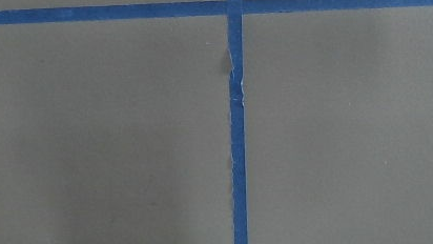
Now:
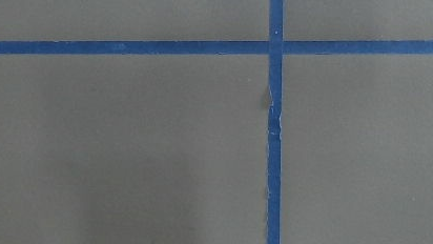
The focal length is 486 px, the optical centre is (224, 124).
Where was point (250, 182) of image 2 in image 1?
[213, 152]
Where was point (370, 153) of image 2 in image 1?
[338, 115]
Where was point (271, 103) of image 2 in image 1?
[232, 67]
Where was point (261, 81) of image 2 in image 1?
[220, 44]
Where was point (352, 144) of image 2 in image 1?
[319, 107]
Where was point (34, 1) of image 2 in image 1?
out of view
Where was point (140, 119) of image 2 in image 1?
[93, 90]
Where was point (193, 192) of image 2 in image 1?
[154, 166]
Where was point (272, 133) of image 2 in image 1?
[234, 99]
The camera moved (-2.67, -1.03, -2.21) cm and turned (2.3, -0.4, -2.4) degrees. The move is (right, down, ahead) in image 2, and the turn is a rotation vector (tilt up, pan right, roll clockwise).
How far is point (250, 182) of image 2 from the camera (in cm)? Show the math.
Match in image 1: (213, 152)
Lens distortion: small
Without the rotation = (213, 152) rotated by (-2.3, 0.4, 2.4) degrees = (215, 171)
Disparity in x = 215 − 250 = -35 px
Pixels from centre = 215 − 224 = -9 px
Depth = (focal length × move right − pixels from centre × move ahead) ÷ disparity = (486 × (-2.67) − (-9) × (-2.21)) ÷ (-35) = (-1297.62 − 19.89) ÷ (-35) = -1317.51 ÷ (-35) = 37.6 cm
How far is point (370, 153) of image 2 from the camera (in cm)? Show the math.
Match in image 1: (338, 115)
Lens distortion: small
Without the rotation = (338, 115) rotated by (-2.3, 0.4, 2.4) degrees = (341, 139)
Disparity in x = 341 − 370 = -29 px
Pixels from centre = 341 − 224 = 117 px
Depth = (focal length × move right − pixels from centre × move ahead) ÷ disparity = (486 × (-2.67) − 117 × (-2.21)) ÷ (-29) = (-1297.62 − (-258.57)) ÷ (-29) = -1039.05 ÷ (-29) = 35.8 cm
